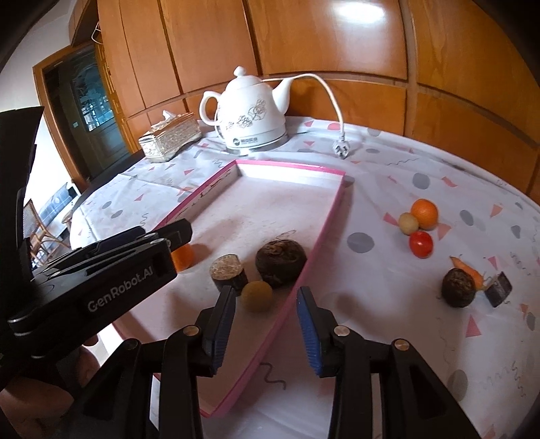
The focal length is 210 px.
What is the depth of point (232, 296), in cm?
11.0
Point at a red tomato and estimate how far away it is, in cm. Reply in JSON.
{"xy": [420, 243], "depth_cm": 17.3}
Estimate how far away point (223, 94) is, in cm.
36.9
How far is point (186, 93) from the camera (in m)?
0.619
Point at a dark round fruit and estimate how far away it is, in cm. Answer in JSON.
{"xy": [279, 258], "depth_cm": 17.7}
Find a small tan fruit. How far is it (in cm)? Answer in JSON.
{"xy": [256, 295], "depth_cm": 16.2}
